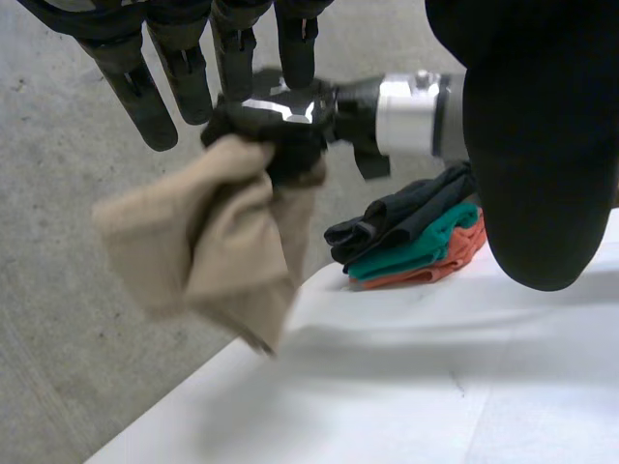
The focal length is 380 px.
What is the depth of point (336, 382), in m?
0.474
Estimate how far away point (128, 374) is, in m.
0.638
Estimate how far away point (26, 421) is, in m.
0.535
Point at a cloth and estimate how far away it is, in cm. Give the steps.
Location: (397, 217)
Edge pixels: (393, 194), (414, 239)
Size in the image = sqrt((414 - 393)^2 + (239 - 194)^2) = 50 px
True size ≈ 7.9 cm
Depth = focal length * true size / size in the image = 380 * 7.9 / 50 = 60.0 cm
